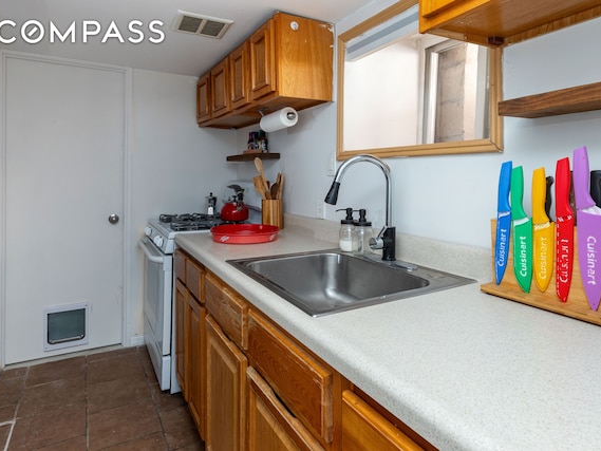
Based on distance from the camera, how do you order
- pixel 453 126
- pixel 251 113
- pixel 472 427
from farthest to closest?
pixel 251 113 → pixel 453 126 → pixel 472 427

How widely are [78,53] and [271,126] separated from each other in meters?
1.36

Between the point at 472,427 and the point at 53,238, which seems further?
the point at 53,238

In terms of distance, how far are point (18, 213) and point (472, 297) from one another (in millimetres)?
2668

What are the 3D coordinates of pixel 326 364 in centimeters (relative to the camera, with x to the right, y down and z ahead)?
(5, 28, 82)

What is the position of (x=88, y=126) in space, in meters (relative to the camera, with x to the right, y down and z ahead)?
(-1.39, -0.65, 2.71)

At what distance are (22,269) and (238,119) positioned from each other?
65.0 inches

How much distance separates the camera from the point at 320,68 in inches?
75.4

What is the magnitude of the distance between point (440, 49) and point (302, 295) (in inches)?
41.2

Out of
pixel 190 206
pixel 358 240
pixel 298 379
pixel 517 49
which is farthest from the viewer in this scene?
pixel 190 206

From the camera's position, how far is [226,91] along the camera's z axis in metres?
2.39

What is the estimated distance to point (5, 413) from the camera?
2068mm

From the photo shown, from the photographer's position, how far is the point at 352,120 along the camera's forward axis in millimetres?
1874

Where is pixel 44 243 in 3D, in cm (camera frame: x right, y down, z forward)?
(-163, 11, 266)

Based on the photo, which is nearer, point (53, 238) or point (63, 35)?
point (63, 35)

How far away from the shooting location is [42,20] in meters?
2.04

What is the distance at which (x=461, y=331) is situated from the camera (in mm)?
809

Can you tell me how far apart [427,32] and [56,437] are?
221cm

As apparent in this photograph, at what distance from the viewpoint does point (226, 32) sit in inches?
82.1

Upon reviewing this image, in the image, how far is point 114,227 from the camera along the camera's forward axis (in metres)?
2.84

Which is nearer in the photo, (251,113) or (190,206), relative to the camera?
(251,113)

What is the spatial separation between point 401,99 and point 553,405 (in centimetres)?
134

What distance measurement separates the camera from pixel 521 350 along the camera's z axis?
0.72 metres
